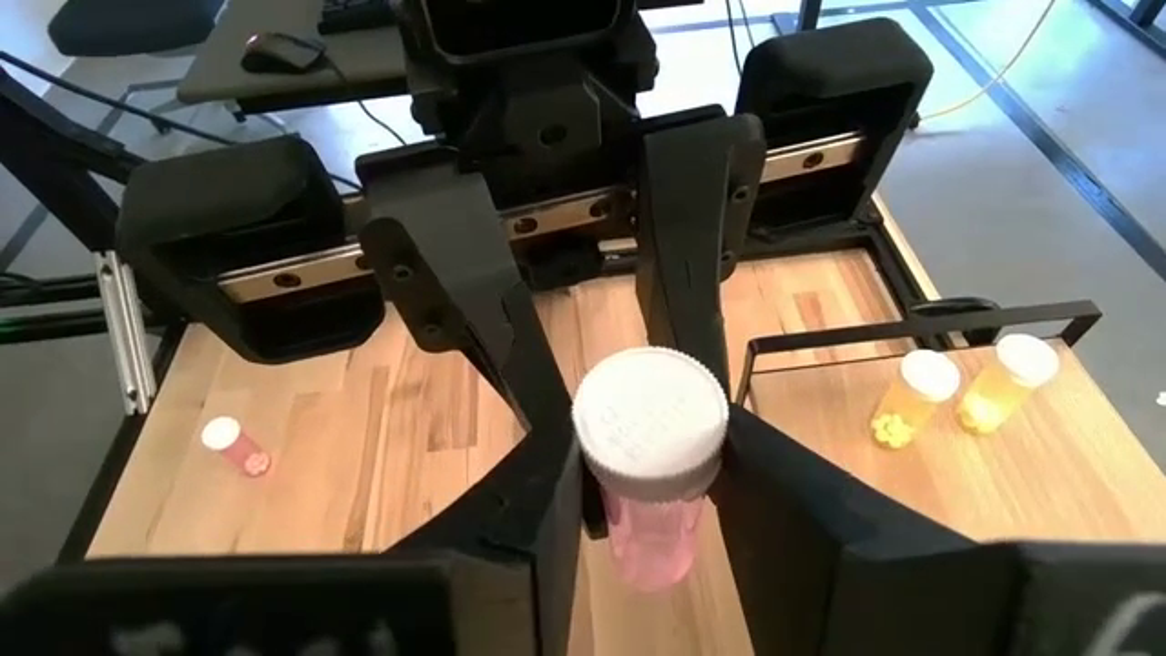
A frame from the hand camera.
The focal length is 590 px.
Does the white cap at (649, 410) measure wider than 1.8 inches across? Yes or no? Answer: no
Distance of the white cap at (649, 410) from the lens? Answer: The depth is 0.098 metres.
